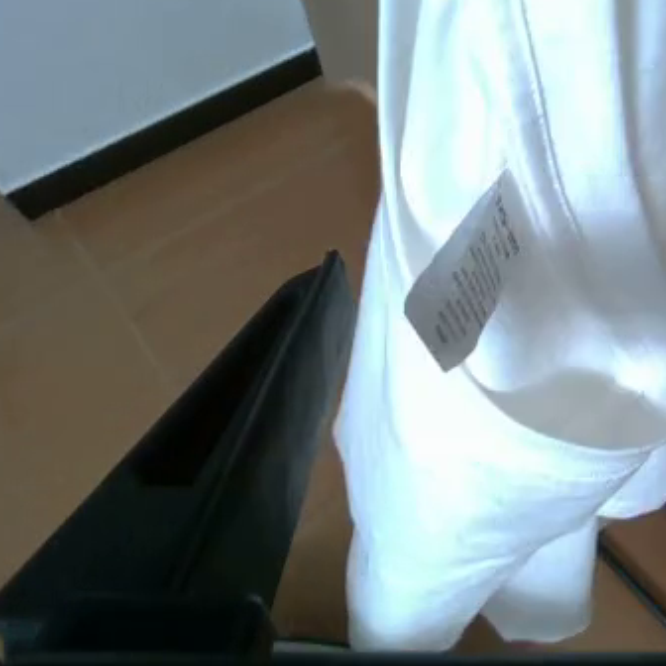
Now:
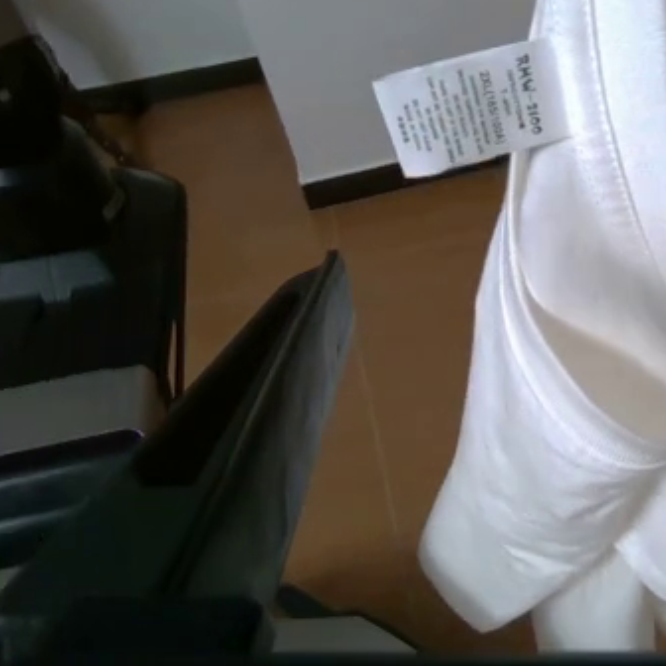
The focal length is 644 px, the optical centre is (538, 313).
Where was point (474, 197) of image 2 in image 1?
[230, 157]
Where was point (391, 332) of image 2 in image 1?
[185, 332]
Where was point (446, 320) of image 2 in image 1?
[245, 301]
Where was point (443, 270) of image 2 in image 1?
[221, 248]
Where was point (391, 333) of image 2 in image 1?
[186, 334]
